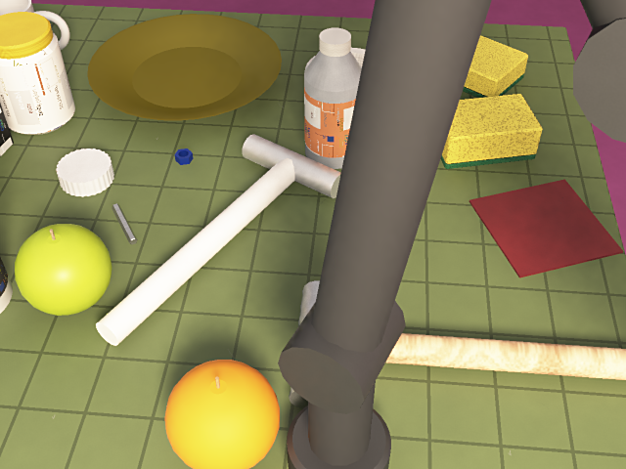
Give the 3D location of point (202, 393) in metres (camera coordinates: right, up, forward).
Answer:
(-0.075, -0.108, 0.536)

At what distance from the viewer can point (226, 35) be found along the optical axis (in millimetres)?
978

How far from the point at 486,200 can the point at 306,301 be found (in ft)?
0.758

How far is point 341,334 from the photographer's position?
0.435 metres

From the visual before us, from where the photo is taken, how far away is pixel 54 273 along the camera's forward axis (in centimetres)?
63.0

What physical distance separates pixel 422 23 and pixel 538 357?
1.308ft

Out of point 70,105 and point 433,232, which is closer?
point 433,232

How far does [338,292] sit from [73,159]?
18.74 inches

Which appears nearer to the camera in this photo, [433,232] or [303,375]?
[303,375]

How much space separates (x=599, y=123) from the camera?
0.313 meters

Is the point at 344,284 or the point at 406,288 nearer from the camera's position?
the point at 344,284

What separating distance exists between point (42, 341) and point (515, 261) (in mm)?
421

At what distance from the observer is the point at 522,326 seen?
66.9 cm

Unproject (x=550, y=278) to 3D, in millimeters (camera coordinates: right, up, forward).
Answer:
(213, -40, 708)

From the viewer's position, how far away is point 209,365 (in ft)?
1.826

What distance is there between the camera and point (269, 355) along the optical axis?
64.9 cm

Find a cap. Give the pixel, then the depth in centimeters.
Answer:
(85, 172), 78.5 centimeters

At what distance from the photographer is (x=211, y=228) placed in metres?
0.718
